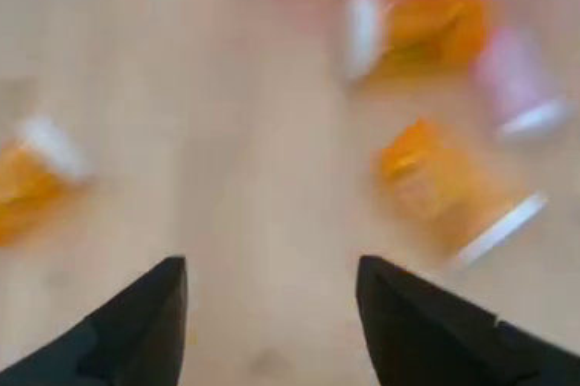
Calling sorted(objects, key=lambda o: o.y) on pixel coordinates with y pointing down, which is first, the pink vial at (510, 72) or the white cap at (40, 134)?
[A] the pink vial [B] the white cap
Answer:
A
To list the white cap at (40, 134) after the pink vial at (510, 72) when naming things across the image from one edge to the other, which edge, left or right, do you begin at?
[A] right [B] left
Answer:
A
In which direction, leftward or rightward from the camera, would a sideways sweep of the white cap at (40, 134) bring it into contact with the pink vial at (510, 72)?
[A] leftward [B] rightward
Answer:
B
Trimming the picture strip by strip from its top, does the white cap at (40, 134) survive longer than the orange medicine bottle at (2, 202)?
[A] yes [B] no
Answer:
B
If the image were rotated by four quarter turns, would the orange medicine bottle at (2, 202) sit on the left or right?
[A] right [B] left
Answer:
B
